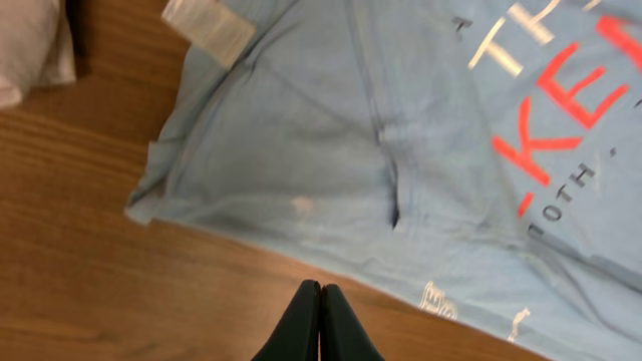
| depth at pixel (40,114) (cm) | 19.8 |
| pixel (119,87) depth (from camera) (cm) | 19.4 |
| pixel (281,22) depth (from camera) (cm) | 18.2 |
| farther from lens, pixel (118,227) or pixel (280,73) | pixel (118,227) |
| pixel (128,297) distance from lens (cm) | 24.7 |
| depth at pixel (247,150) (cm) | 20.6 |
